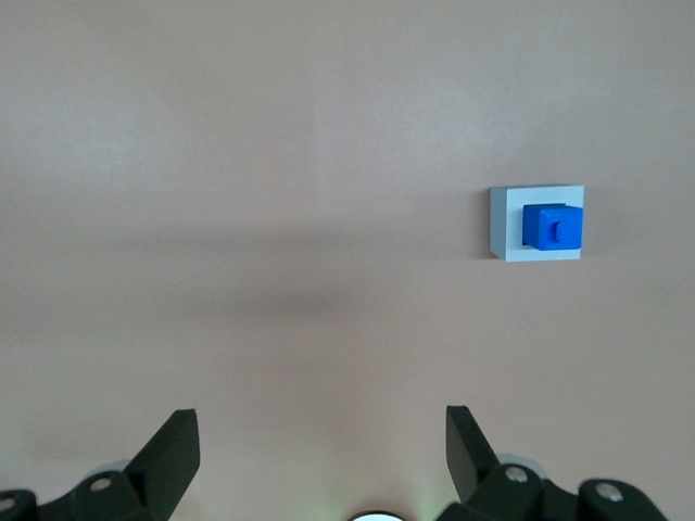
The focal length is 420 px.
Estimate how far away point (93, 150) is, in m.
0.61
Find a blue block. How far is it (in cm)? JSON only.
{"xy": [551, 225], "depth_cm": 46.2}
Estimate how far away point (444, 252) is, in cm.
60.6
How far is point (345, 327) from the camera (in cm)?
63.8
